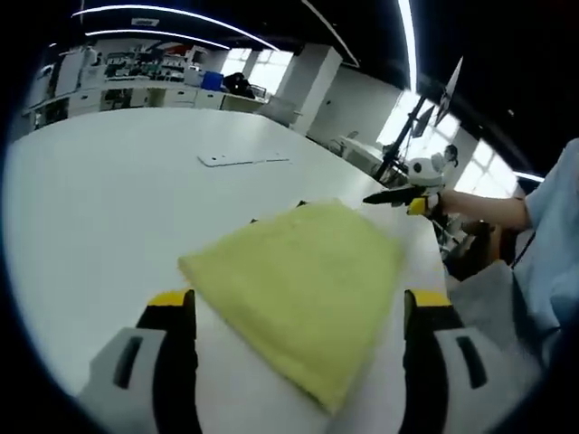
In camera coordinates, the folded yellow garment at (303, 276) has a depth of 22.0 cm.
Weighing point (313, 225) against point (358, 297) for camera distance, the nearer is point (358, 297).
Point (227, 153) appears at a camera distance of 42.7 cm.
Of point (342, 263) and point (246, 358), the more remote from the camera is point (342, 263).
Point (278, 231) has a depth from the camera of 26.8 cm.
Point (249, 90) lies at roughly 248.1 cm from the camera.
